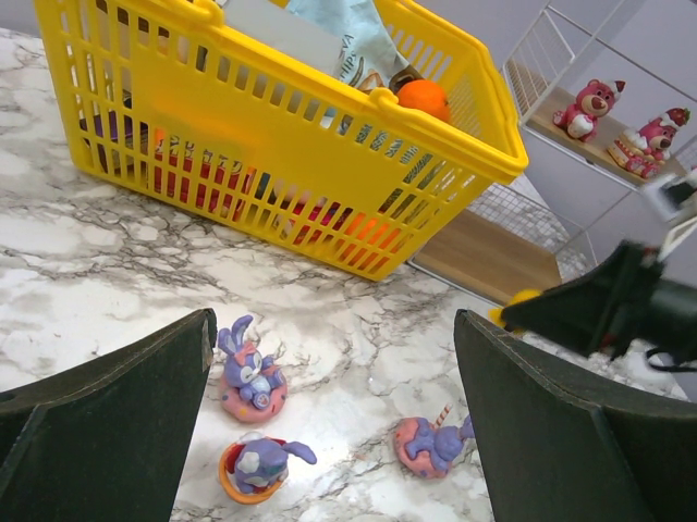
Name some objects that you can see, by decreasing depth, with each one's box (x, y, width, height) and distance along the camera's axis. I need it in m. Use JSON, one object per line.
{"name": "orange ball", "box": [396, 79, 54, 44], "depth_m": 0.536}
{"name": "light blue plastic bag", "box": [285, 0, 147, 217], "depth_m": 0.525}
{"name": "white wire shelf rack", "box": [467, 0, 230, 282], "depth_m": 0.470}
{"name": "pink bear figurine", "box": [608, 108, 82, 71], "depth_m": 0.458}
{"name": "pink bear figurine", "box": [553, 79, 72, 63], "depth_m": 0.446}
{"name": "purple bunny figurine", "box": [395, 417, 79, 61], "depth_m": 0.405}
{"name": "yellow plastic basket", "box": [35, 0, 493, 279], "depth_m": 0.375}
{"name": "purple bunny figurine", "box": [218, 315, 70, 107], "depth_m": 0.371}
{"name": "purple bunny figurine", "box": [221, 432, 96, 73], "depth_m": 0.291}

